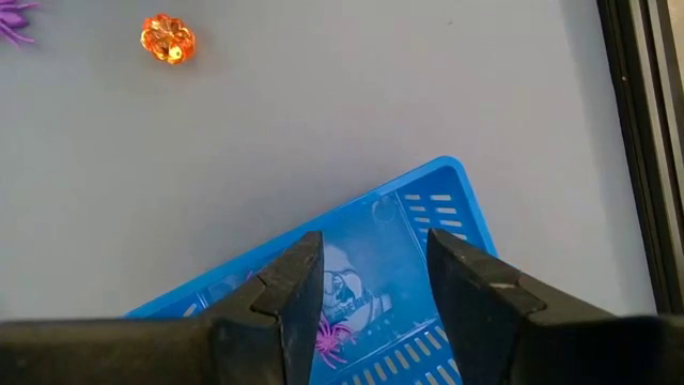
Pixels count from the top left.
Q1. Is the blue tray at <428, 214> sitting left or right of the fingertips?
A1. My answer: right.

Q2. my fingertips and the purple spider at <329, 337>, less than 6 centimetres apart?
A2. No.

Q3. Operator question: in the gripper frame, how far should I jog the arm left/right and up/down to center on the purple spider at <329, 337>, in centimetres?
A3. You'd move 1.6 centimetres left and 9.2 centimetres down.

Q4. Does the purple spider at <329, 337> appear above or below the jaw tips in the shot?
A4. In the shot, the purple spider at <329, 337> is below the jaw tips.

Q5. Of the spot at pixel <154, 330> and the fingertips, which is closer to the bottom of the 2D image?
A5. The spot at pixel <154, 330> is closer to the bottom edge than the fingertips.

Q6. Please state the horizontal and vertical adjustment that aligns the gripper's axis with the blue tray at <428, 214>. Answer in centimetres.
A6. You'd move 3.6 centimetres right and 2.1 centimetres down.

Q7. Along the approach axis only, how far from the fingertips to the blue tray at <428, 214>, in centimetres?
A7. Looks like 7.3 centimetres.

